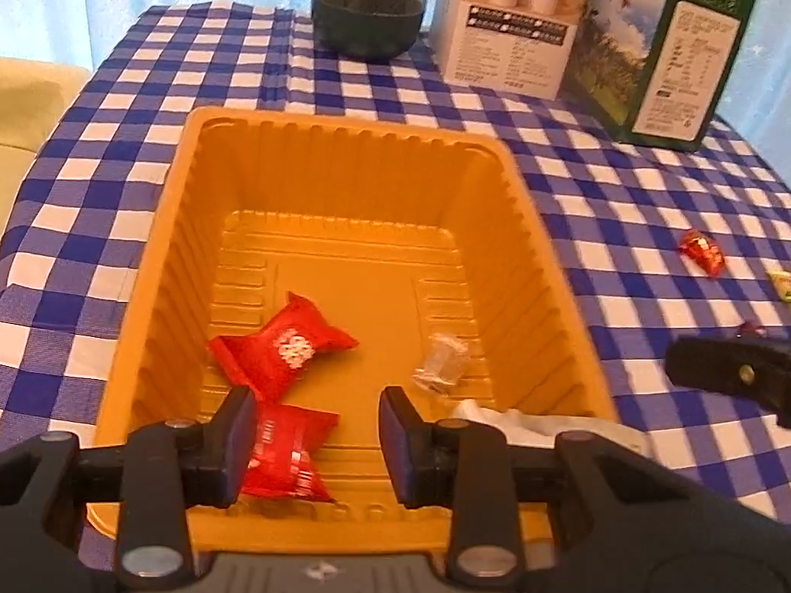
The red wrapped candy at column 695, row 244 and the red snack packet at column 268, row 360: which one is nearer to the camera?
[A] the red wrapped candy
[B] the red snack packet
B
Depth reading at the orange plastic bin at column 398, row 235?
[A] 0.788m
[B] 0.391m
B
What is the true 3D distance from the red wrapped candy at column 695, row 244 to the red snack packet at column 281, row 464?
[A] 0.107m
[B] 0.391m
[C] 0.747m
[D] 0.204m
B
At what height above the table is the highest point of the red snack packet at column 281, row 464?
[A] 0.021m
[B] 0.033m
B
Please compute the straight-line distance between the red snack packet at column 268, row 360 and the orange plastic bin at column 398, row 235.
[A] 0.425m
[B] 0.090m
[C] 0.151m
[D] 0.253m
C
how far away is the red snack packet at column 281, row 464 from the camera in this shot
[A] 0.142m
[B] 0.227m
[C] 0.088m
B
